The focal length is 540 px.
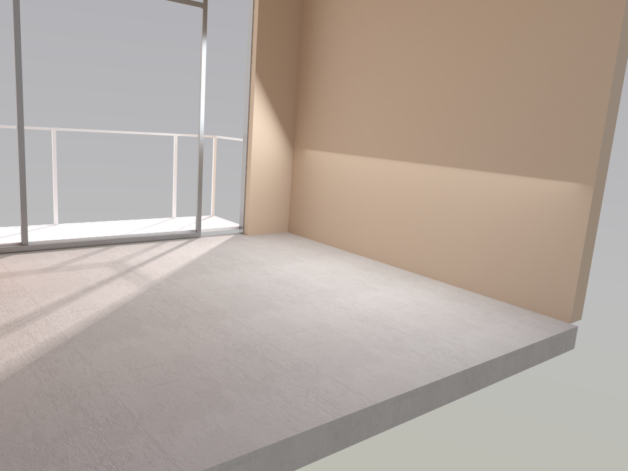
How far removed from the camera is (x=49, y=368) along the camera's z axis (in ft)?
9.03

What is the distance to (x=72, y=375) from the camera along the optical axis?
270cm

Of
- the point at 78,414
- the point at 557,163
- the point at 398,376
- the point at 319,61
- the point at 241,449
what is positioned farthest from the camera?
the point at 319,61

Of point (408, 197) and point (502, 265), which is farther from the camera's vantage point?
point (408, 197)

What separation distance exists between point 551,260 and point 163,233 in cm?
379

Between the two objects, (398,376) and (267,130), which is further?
(267,130)

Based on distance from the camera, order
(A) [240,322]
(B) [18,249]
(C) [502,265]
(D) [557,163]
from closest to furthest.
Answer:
1. (A) [240,322]
2. (D) [557,163]
3. (C) [502,265]
4. (B) [18,249]

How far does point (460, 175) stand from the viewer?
15.3 ft

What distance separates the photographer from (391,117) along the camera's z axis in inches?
205

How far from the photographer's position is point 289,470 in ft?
7.69

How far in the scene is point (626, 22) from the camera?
3.62 meters

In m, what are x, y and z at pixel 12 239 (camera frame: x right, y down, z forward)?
(-2.77, 0.04, 5.00)

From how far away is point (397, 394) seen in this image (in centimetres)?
275

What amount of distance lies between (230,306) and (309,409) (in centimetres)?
148

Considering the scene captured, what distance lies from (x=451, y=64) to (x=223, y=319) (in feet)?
9.43

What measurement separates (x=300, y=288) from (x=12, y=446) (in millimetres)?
2548

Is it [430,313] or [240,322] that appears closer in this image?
[240,322]

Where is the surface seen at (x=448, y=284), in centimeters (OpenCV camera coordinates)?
(119, 44, 481)

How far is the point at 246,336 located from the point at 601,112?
9.28ft

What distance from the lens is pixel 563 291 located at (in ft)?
13.2

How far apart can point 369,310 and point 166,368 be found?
165cm

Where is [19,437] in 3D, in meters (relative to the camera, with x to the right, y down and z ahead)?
(-1.17, 0.81, 2.17)

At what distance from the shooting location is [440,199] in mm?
4834
